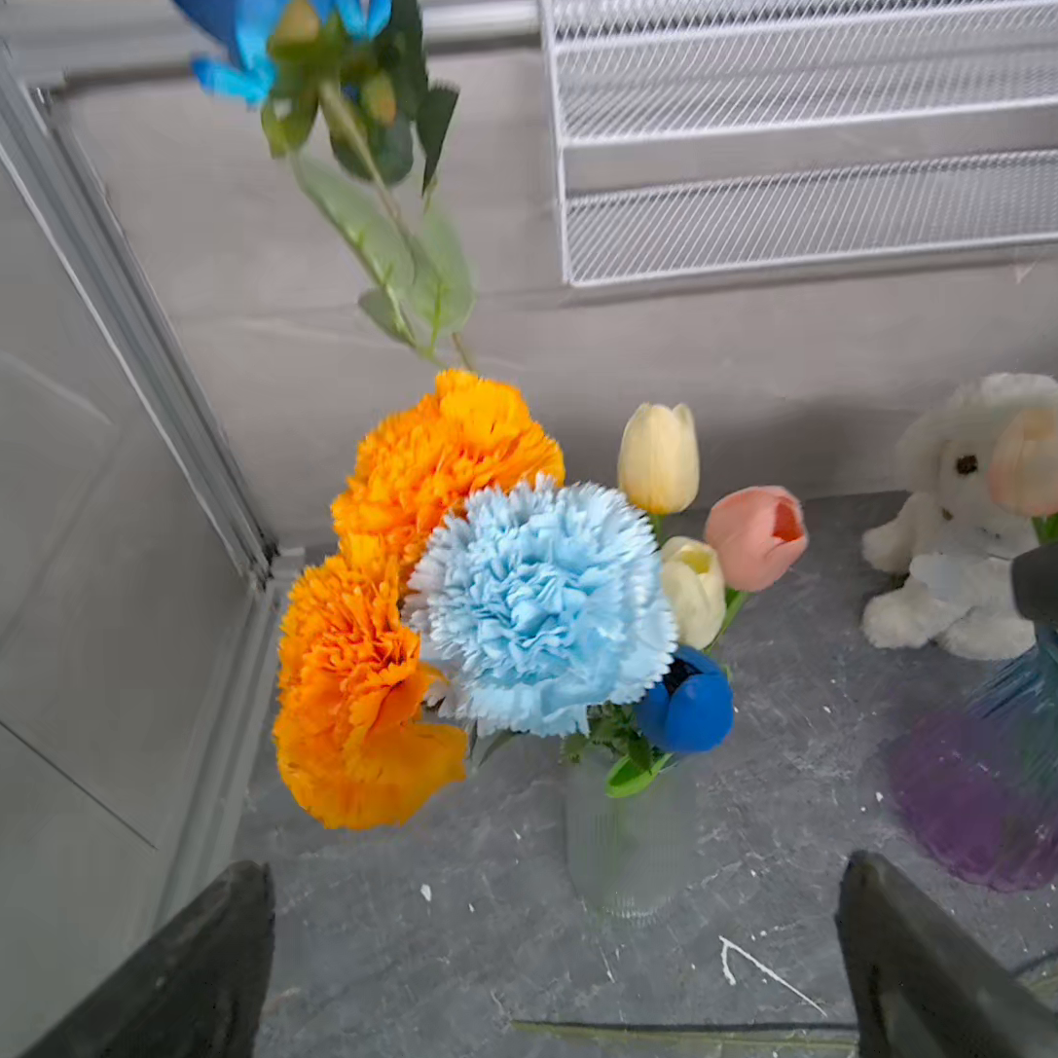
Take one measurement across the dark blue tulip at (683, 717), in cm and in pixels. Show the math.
Real size ~ 3.2 cm
Edges: (660, 750), (719, 668)
Apparent size = sqrt((719 - 660)**2 + (750 - 668)**2) = 101 px
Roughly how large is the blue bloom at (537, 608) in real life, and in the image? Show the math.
Real size ~ 6.3 cm
Edges: (510, 491), (567, 733)
Apparent size = sqrt((567 - 510)**2 + (733 - 491)**2) = 249 px
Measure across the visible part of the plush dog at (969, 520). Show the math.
Real size ~ 21.3 cm
Edges: (932, 639), (1017, 374)
Apparent size = sqrt((1017 - 932)**2 + (639 - 374)**2) = 278 px
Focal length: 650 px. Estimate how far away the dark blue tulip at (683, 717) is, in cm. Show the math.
Depth = focal length * real size / apparent size = 650 * 3.2 / 101 = 20.6 cm
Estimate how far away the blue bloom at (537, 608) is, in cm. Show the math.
Depth = focal length * real size / apparent size = 650 * 6.3 / 249 = 16.4 cm
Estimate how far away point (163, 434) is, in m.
0.586
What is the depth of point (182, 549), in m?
0.603
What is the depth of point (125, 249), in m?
0.507
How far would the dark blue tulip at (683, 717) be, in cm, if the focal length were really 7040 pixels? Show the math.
Depth = focal length * real size / apparent size = 7040 * 3.2 / 101 = 223.0 cm
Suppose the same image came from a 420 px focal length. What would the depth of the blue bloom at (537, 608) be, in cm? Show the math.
Depth = focal length * real size / apparent size = 420 * 6.3 / 249 = 10.6 cm
